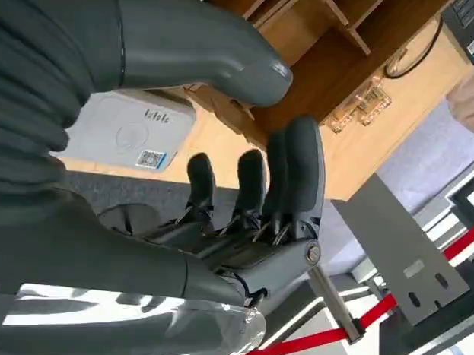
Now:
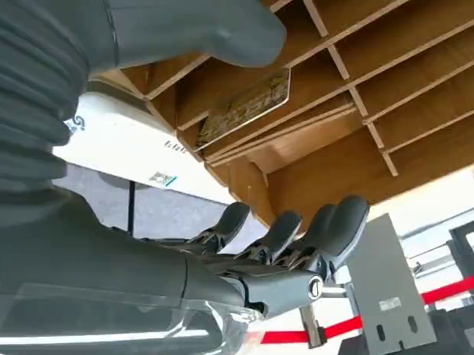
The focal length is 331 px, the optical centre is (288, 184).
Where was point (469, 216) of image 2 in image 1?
[464, 178]
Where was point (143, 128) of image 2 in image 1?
[118, 97]
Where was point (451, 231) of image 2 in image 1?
[451, 197]
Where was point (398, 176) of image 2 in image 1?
[372, 54]
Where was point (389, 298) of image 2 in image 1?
[411, 264]
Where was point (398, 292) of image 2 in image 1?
[418, 255]
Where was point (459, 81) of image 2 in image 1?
out of view
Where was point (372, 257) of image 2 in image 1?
[383, 230]
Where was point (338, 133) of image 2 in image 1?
[305, 43]
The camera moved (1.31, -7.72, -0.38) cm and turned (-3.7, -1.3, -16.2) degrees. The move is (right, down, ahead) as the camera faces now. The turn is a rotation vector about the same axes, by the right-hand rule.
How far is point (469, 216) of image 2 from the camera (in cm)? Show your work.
Same point in image 1: (464, 178)
Lens distortion: small
Without the rotation = (464, 178) rotated by (3.7, 1.3, 16.2) degrees = (471, 208)
Parallax in y = 208 - 216 = -8 px, too small to triangulate
Depth ≈ 310.9 cm
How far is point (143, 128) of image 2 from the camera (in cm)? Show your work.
Same point in image 1: (118, 97)
Lens distortion: small
Without the rotation = (118, 97) rotated by (3.7, 1.3, 16.2) degrees = (158, 31)
Parallax in y = 31 - 128 = -97 px
Pixels from centre = 31 - 184 = -153 px
Depth = (focal length * move down - pixels from centre * move ahead) / parallax = (331 * (-7.72) - (-153) * (-0.38)) / (-97) = (-2555.32 - 58.14) / (-97) = -2613.46 / (-97) = 26.9 cm
